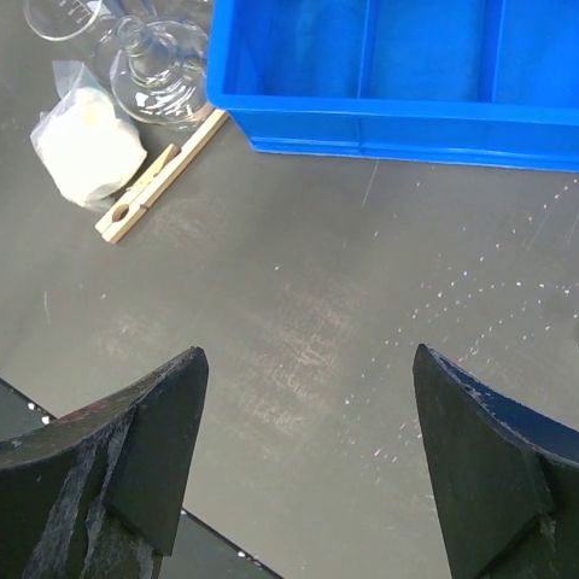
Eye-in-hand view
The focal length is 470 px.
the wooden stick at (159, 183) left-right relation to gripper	Left.
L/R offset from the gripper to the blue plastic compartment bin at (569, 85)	Right by 18 centimeters.
